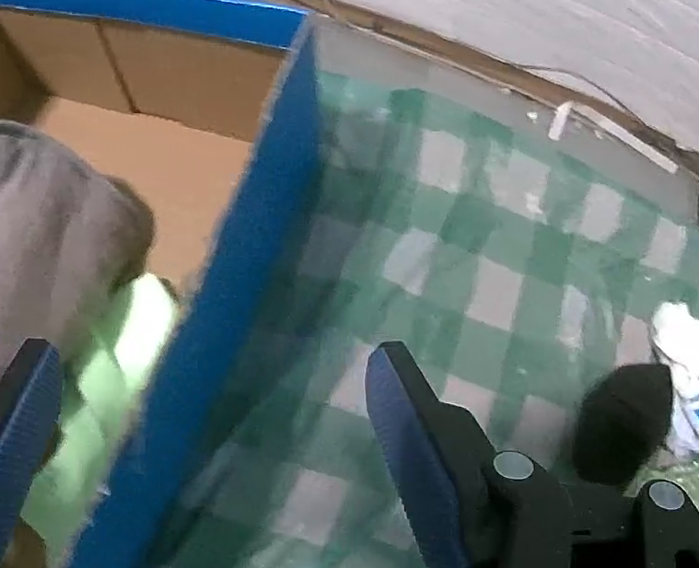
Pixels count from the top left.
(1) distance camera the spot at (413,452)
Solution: approx. 9.5 cm
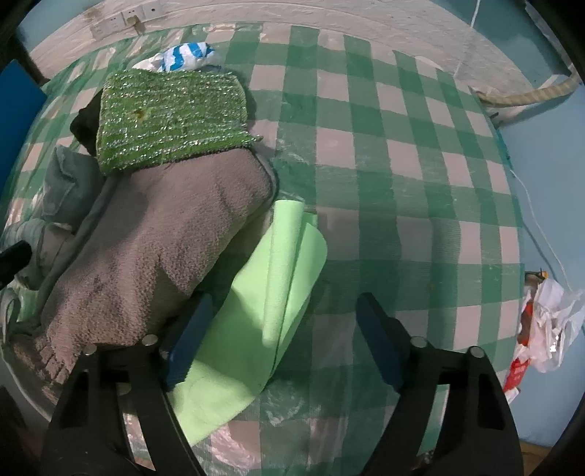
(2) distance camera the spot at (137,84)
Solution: approx. 9.8 cm
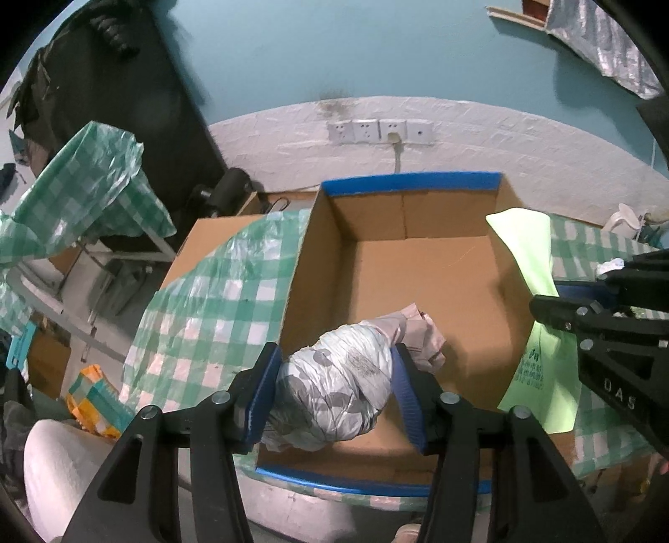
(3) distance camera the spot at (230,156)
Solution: approx. 91.6 cm
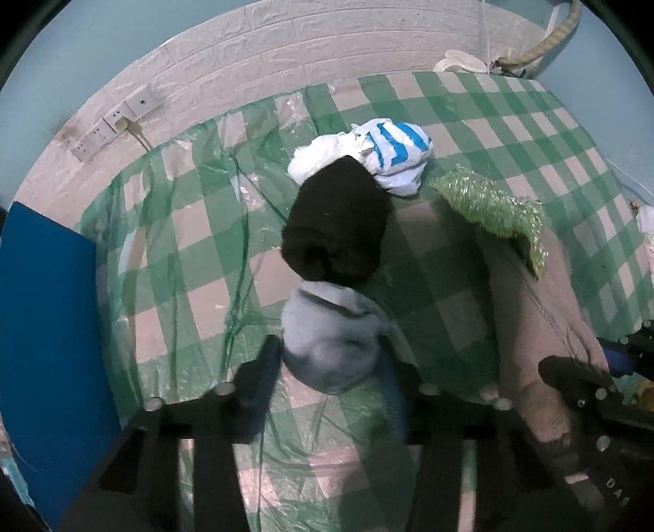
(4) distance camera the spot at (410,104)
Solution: approx. 17.9 cm
